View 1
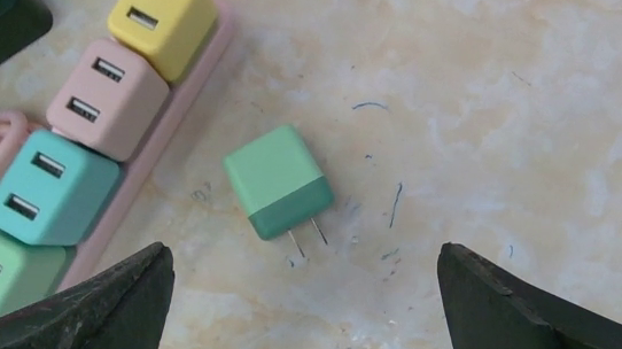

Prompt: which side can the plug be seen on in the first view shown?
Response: left

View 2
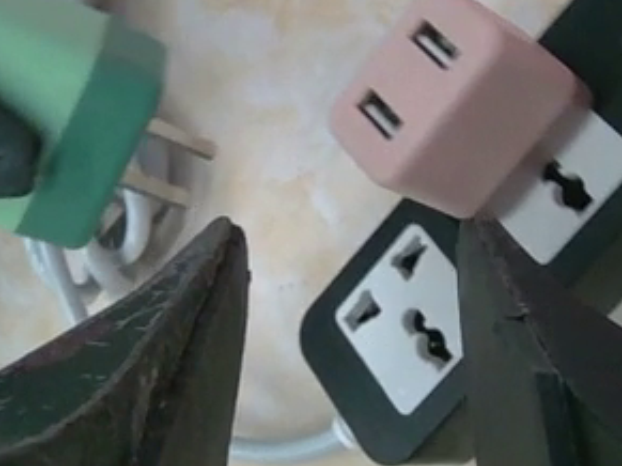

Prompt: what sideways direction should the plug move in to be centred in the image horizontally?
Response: left

